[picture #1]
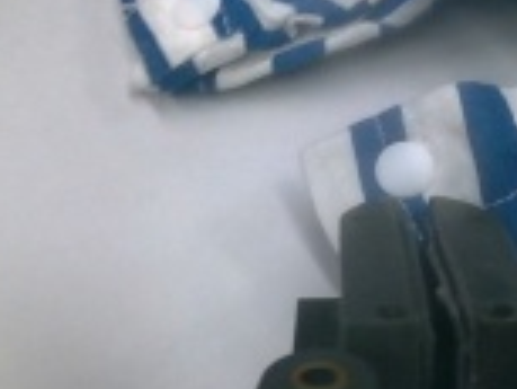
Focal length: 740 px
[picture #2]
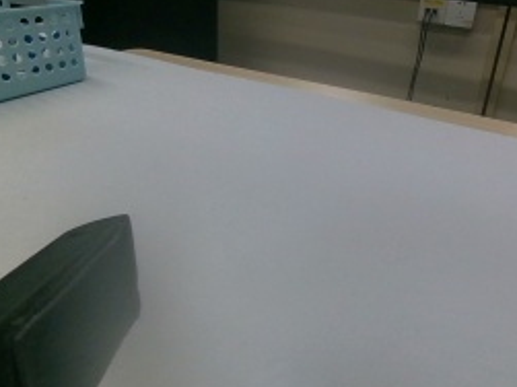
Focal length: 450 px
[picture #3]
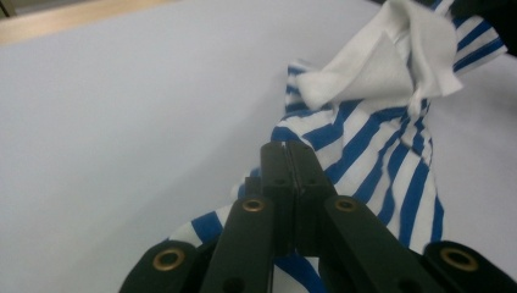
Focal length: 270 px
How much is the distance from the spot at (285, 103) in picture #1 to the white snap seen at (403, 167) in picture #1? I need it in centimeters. around 3.5 centimeters
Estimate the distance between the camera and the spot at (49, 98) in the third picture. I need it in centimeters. around 22.8 centimeters
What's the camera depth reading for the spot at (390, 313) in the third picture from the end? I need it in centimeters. around 7.4 centimeters
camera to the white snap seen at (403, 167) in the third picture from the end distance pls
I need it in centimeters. around 10.4 centimeters
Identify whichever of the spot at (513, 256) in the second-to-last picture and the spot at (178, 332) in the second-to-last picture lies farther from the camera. the spot at (513, 256) in the second-to-last picture
